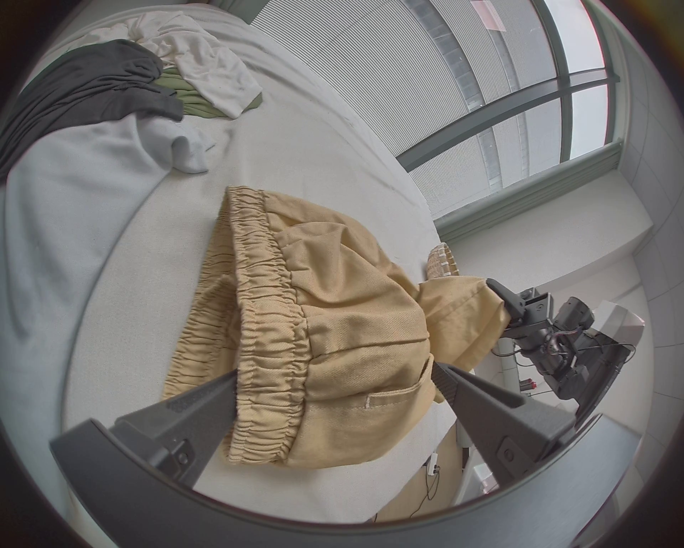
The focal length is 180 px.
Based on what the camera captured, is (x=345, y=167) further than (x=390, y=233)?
No

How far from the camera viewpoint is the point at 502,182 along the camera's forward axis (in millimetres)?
1248

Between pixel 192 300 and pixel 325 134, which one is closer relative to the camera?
pixel 192 300

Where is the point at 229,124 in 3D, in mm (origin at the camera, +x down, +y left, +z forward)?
(-194, 145, 174)

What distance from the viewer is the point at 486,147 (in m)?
0.998

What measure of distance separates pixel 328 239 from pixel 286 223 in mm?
42

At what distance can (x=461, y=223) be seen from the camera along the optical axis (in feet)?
5.219

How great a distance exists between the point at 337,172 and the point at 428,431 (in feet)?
1.809

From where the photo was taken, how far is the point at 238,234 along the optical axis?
0.108 m

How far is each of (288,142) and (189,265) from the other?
24.6 cm

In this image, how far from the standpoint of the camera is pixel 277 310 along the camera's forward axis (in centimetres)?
8.7

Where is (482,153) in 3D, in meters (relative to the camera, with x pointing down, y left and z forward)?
(-0.940, -1.086, 1.047)

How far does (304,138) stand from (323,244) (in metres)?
0.292

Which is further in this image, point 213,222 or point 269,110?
point 269,110

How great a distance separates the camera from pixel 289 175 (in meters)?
0.229

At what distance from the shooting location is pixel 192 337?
0.092 meters

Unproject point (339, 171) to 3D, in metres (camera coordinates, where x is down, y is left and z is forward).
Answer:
(-0.210, 0.004, 0.344)

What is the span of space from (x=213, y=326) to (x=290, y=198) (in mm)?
118

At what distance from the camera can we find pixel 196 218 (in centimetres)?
12.7

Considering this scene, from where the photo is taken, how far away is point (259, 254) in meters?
0.102

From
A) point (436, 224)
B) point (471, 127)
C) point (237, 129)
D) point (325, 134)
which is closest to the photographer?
point (237, 129)

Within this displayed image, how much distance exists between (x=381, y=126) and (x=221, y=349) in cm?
143.7

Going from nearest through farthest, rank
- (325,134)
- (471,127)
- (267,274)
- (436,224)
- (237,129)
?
(267,274) → (237,129) → (325,134) → (471,127) → (436,224)
